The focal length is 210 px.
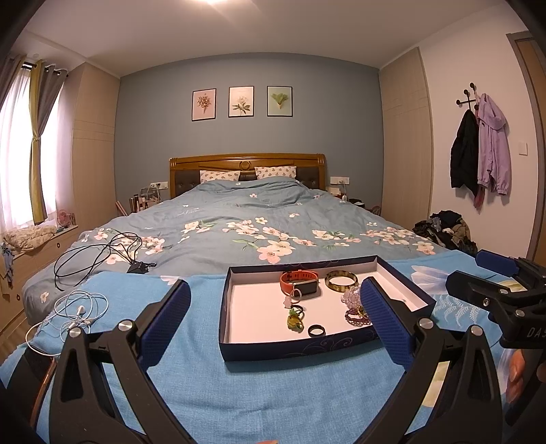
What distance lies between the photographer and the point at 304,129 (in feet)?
7.515

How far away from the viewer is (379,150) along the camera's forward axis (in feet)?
7.919

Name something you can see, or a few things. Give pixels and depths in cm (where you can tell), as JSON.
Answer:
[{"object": "white floor", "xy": [250, 307], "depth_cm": 29.8}, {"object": "green-yellow ring", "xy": [295, 320]}, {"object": "orange-strap watch", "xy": [301, 282]}, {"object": "gold-green bangle", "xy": [341, 280]}, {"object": "black ring", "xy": [317, 330]}]

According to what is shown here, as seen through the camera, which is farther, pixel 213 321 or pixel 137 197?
pixel 137 197

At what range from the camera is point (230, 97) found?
6.971 feet

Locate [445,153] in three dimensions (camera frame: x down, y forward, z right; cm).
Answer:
(-61.1, 138.2, 155.6)

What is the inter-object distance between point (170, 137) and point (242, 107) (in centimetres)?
93.9

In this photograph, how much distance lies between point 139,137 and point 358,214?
263.3 centimetres

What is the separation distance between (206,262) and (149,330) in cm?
51.6

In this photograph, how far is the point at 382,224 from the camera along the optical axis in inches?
41.84

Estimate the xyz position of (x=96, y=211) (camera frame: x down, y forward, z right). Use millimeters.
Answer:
(-110, 1859, -2170)

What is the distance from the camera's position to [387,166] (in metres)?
2.388

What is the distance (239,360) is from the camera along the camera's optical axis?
195mm

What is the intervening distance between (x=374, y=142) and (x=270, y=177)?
1481 millimetres

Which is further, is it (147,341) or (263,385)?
(263,385)

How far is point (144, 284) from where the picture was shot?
32.5 centimetres

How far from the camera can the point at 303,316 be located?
27.7 centimetres

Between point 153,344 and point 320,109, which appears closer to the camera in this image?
point 153,344
